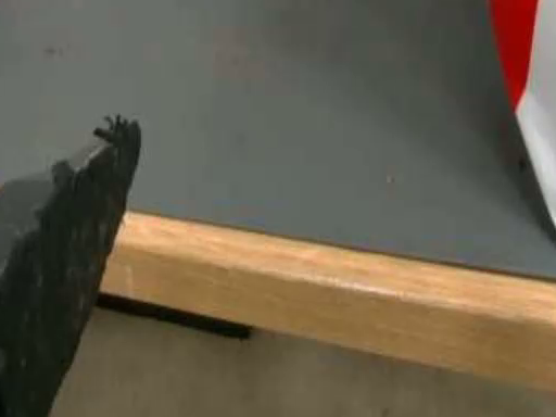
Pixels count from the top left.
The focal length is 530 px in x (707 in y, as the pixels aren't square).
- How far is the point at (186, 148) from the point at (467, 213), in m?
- 0.147 metres
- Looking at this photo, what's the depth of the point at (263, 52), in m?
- 0.360 metres
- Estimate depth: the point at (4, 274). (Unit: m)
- 0.085 metres
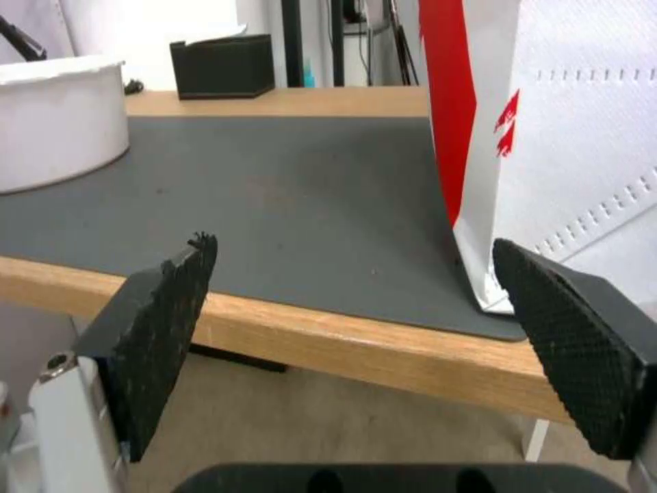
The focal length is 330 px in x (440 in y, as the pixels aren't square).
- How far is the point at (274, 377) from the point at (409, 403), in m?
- 0.490 metres
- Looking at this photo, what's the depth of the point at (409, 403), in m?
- 1.109 metres
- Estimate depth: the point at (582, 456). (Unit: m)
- 0.943 metres
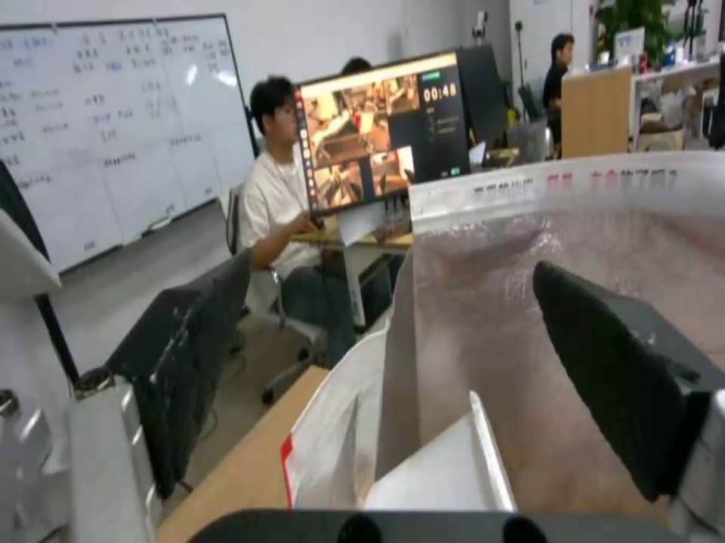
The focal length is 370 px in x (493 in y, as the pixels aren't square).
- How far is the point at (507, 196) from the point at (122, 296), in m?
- 2.782 metres
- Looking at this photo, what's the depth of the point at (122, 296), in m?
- 2.478 metres
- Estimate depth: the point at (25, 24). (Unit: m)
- 1.914 metres
